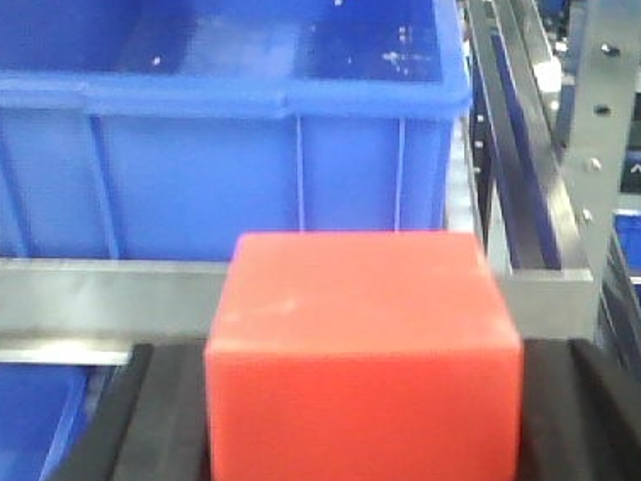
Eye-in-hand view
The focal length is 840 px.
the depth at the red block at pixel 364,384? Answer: 3.5in.
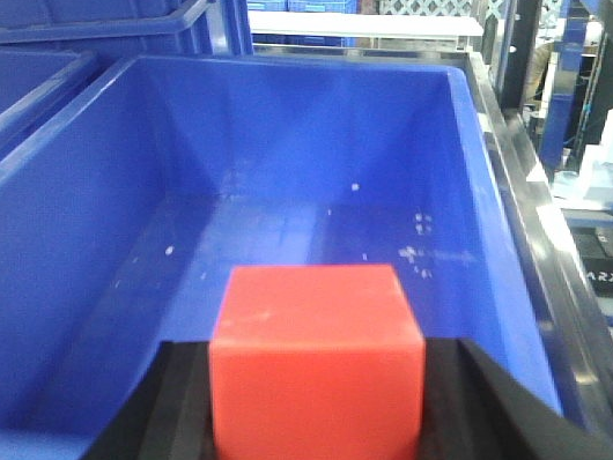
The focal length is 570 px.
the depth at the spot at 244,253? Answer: 23.7in.
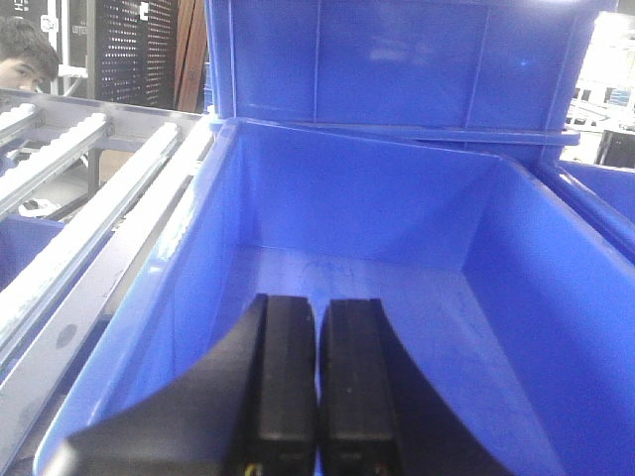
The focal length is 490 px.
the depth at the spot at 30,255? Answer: 40.2in.
